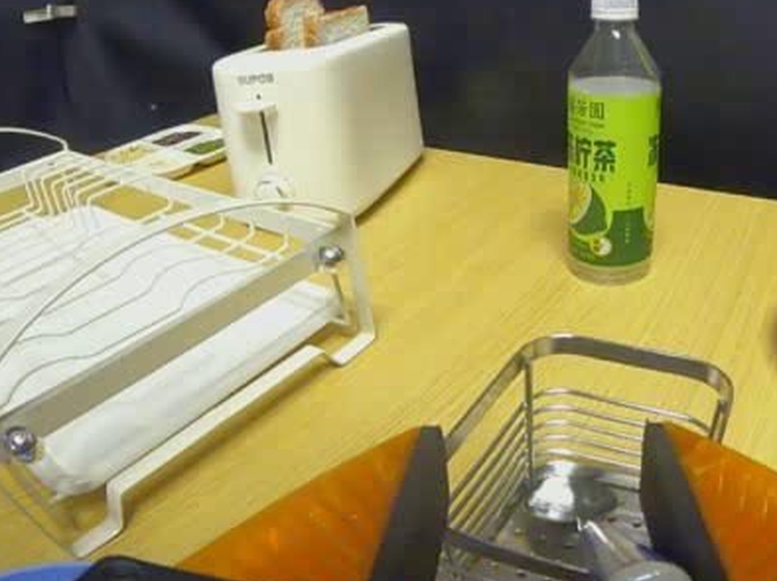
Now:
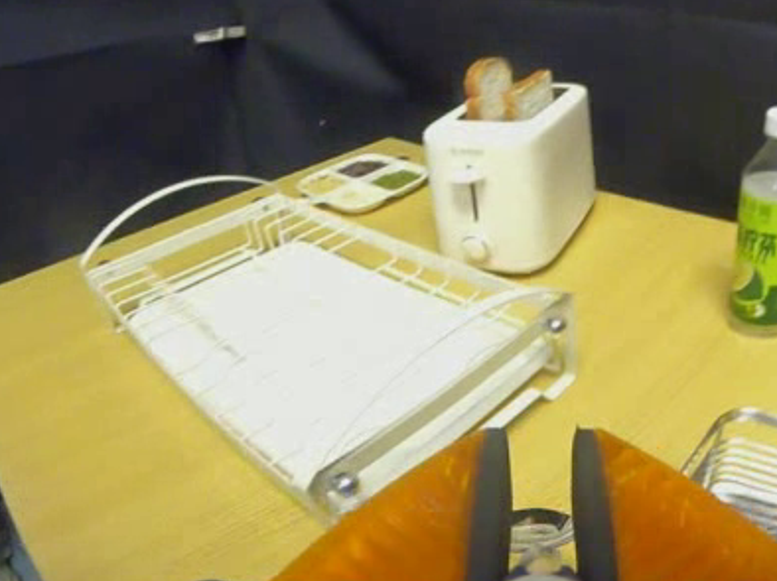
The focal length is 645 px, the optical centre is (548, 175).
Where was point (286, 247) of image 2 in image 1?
[73, 210]
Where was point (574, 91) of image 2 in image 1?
[393, 28]
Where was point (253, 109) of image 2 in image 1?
[83, 93]
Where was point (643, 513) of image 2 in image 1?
on the gripper
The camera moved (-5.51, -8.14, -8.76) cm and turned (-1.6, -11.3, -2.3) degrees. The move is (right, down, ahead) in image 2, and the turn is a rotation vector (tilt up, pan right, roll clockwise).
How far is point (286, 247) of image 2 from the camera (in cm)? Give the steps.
Same point in image 1: (73, 210)
Lens distortion: too large to triangulate
Depth by eye ≈ 67.2 cm
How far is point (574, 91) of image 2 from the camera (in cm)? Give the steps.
Same point in image 1: (393, 28)
Lens distortion: too large to triangulate
Depth by eye ≈ 69.6 cm
